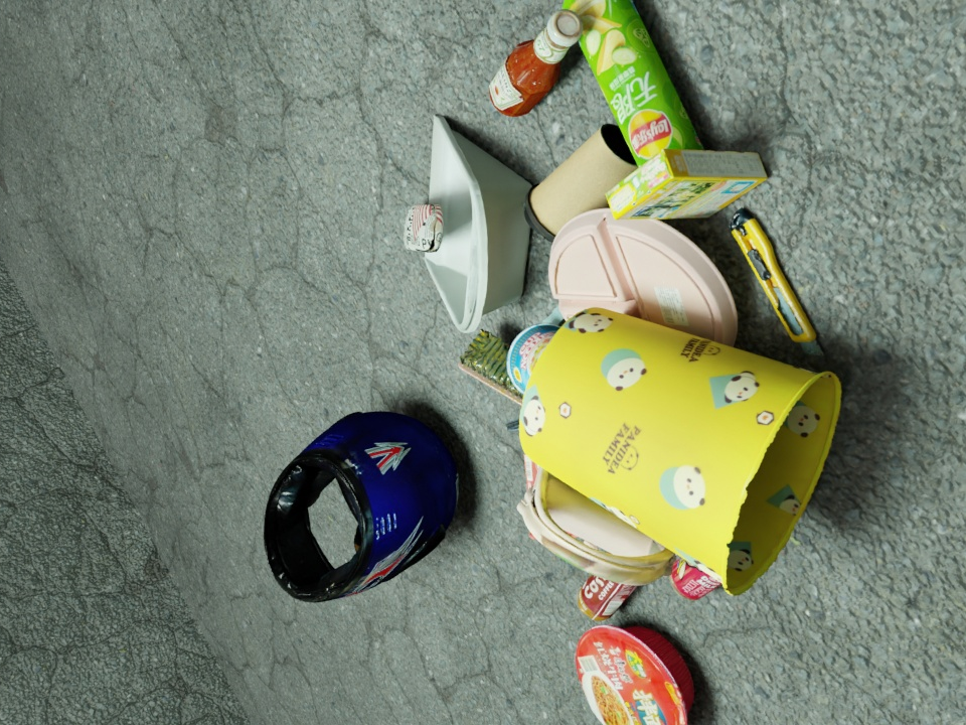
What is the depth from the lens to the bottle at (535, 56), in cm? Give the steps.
Opposite edges: (573, 12), (500, 112)
Physical size parallel to the image plane ≈ 13.3 cm
Size in pixels = √((573 - 500)² + (112 - 12)²) = 124 px
Focal length ≈ 920 px
Depth = focal length × physical size / size in pixels = 920 × 13.3 / 124 = 98.7 cm
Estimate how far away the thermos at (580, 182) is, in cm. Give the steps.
Opposite edges: (533, 228), (627, 145)
Physical size parallel to the image plane ≈ 14.0 cm
Size in pixels = √((627 - 533)² + (228 - 145)²) = 125 px
Depth = focal length × physical size / size in pixels = 920 × 14.0 / 125 = 103.0 cm
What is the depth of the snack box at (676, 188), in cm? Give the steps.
Opposite edges: (617, 183), (760, 183)
Physical size parallel to the image plane ≈ 13.8 cm
Size in pixels = 760 - 617 = 143 px
Depth = focal length × physical size / size in pixels = 920 × 13.8 / 143 = 88.8 cm
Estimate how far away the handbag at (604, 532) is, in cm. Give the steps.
Opposite edges: (526, 471), (670, 564)
Physical size parallel to the image plane ≈ 18.4 cm
Size in pixels = √((670 - 526)² + (564 - 471)²) = 171 px
Depth = focal length × physical size / size in pixels = 920 × 18.4 / 171 = 99.0 cm
